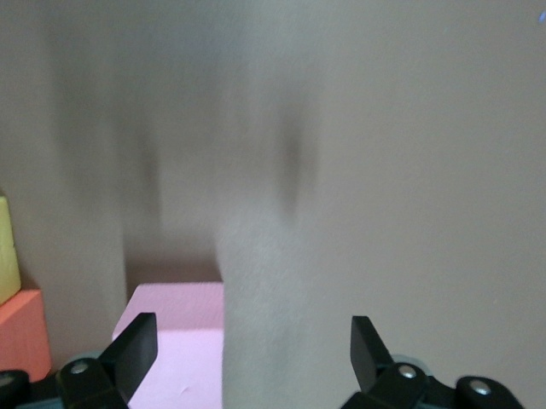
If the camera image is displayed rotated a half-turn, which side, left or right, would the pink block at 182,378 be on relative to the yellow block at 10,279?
left
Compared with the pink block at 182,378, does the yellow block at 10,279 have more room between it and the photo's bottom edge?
yes
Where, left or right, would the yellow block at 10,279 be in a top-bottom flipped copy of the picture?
left
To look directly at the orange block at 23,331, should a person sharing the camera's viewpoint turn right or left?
left
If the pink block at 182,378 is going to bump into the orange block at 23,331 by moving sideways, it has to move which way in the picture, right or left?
left
